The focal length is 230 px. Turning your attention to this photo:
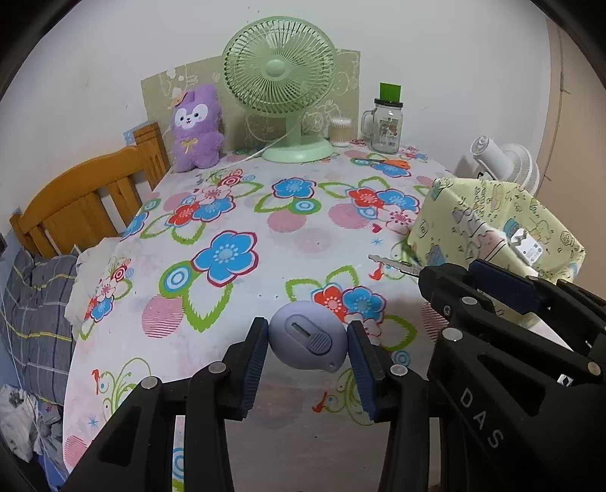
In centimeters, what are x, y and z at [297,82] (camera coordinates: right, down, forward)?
(-1.5, -31.9, 31.7)

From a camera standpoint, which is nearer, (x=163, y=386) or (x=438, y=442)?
(x=163, y=386)

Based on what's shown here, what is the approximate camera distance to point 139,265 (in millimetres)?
263

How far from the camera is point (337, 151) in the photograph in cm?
51.6

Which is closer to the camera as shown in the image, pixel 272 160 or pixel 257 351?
pixel 257 351

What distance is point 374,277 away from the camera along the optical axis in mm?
238

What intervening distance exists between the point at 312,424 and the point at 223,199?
0.353 meters

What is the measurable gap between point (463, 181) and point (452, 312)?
0.191 m

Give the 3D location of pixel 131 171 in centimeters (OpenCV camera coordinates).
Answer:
(-50.5, -26.9, 49.4)

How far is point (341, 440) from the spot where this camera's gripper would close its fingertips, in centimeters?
9.5

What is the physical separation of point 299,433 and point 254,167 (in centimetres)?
47.9

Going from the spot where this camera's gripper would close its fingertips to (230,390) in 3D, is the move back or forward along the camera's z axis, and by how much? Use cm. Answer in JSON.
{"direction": "back", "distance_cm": 6.2}

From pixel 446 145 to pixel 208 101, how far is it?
0.773 metres

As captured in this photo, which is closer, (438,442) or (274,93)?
(438,442)

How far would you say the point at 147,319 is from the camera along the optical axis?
20.4 centimetres

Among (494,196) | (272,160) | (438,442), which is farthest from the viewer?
(272,160)

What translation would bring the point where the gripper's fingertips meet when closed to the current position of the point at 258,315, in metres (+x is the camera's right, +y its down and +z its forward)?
(-0.043, 0.013, 0.080)

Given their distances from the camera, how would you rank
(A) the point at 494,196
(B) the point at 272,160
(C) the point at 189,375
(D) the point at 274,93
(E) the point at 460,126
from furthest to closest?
1. (E) the point at 460,126
2. (B) the point at 272,160
3. (D) the point at 274,93
4. (A) the point at 494,196
5. (C) the point at 189,375

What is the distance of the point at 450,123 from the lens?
1.916 ft

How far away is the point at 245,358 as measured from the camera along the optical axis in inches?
3.21

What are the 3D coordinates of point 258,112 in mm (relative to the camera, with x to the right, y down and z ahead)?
(-92, -298, 380)

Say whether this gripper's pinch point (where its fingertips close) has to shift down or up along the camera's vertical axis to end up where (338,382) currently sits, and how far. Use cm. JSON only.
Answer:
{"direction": "down", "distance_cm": 5.7}

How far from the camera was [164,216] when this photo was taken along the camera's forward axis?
34.6cm

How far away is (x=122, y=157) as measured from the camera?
1.489 ft

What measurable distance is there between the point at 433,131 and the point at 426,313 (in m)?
0.716

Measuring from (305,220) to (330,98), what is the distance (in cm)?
44.9

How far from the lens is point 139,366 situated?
166 millimetres
